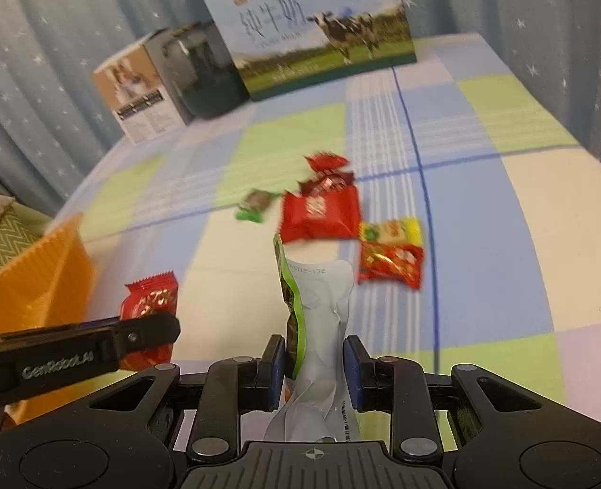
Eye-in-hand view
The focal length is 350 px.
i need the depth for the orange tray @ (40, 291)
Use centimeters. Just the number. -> 41.1
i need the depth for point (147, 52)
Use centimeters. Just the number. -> 50.8
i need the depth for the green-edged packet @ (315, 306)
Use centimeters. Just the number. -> 14.2
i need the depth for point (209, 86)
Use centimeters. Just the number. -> 53.9
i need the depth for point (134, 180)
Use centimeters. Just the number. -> 53.4
